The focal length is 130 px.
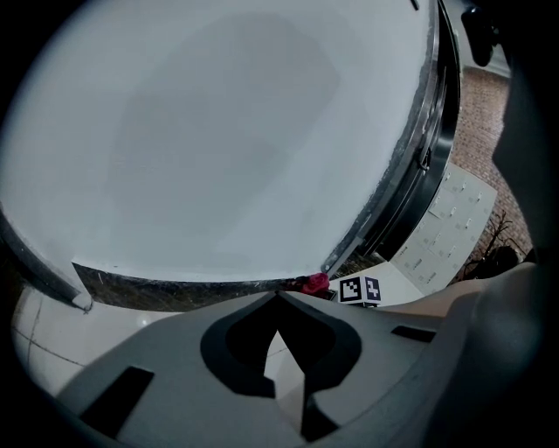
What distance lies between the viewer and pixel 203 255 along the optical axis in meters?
0.189

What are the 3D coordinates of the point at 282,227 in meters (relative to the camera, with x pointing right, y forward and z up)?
(0.008, 0.230, -0.011)

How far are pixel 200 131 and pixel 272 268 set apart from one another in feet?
0.873

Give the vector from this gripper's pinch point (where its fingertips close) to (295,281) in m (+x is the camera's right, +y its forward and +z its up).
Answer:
(0.040, 0.229, -0.109)

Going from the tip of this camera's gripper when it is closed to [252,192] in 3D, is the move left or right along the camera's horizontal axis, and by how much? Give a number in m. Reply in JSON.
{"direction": "left", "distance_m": 0.042}

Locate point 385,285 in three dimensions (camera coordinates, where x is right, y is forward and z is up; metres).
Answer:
(0.779, 0.745, -0.465)

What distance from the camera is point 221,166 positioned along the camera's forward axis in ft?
0.457

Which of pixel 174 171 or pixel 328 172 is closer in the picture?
pixel 174 171

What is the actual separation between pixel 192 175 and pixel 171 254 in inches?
4.82

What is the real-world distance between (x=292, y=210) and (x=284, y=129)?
0.121 m

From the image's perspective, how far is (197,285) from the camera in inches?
7.88

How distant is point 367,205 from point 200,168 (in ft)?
1.205

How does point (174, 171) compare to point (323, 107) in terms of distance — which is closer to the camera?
point (174, 171)

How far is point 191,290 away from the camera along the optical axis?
19.5 centimetres

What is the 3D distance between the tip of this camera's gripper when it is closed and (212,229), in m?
0.126

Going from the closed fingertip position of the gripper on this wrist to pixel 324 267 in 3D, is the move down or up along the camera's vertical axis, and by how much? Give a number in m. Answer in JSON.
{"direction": "down", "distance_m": 0.084}

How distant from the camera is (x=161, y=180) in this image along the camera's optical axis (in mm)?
115

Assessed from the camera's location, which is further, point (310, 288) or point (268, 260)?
point (310, 288)

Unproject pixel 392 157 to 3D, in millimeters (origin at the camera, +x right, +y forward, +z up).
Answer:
(300, 261, 169)

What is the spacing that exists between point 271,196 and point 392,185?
33.0 centimetres

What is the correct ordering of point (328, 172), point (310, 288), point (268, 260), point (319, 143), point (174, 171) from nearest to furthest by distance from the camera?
point (174, 171) < point (319, 143) < point (328, 172) < point (268, 260) < point (310, 288)

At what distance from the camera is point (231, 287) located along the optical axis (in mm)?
240

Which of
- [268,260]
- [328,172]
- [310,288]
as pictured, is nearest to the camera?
[328,172]

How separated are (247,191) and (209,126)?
0.089m

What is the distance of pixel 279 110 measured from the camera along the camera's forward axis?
0.427 ft

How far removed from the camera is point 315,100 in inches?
5.35

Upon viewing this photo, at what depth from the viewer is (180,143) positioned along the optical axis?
0.107m
